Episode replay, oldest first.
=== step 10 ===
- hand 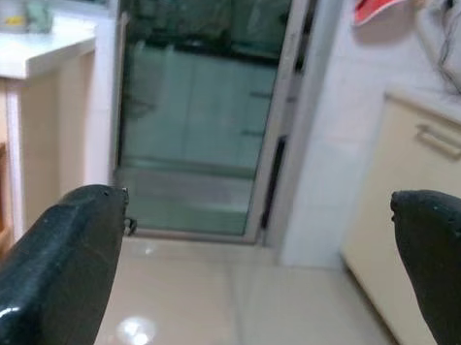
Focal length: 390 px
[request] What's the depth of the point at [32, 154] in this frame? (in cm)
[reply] Roughly 77.7 cm
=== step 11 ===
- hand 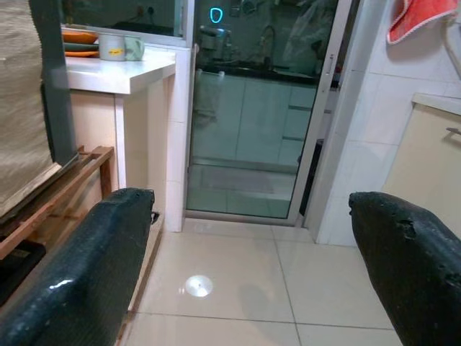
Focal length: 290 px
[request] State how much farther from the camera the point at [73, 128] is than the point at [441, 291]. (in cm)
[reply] Roughly 45.4 cm
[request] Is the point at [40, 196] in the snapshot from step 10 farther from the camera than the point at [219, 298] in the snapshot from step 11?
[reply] No
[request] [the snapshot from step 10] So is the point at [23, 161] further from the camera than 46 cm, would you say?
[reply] Yes
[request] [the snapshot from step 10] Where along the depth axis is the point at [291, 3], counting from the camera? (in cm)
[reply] Roughly 122.2 cm
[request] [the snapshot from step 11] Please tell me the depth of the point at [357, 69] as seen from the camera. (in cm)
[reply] Roughly 110.2 cm
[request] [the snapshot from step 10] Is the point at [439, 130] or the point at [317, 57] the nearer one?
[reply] The point at [439, 130]
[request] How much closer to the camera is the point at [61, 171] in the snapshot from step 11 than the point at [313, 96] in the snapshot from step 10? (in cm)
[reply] 77.7 cm
